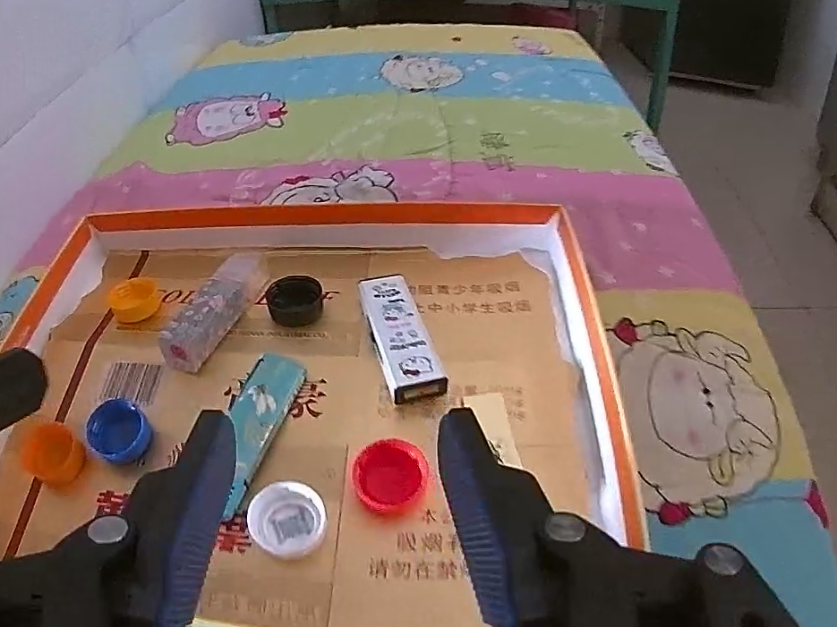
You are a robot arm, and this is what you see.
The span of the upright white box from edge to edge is 2.6 centimetres.
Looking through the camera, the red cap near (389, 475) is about 21.6 centimetres away.
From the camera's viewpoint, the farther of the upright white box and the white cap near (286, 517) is the upright white box.
